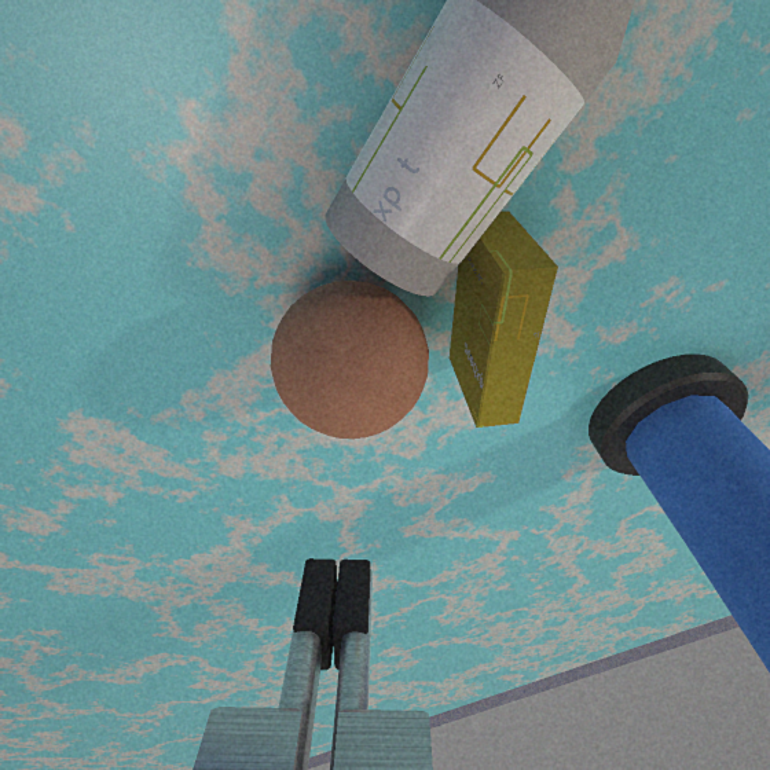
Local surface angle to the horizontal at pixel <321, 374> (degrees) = 37
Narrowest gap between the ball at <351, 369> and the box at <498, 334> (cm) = 2.0
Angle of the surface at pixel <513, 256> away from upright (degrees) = 0
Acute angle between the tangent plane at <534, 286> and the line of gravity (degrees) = 90
